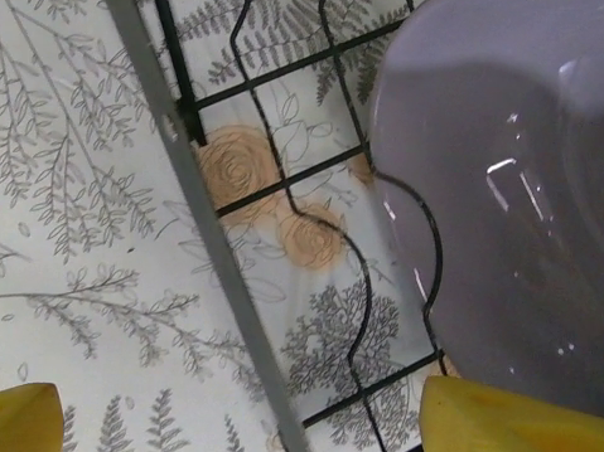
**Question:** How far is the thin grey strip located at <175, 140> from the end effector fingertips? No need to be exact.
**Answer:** 5 inches

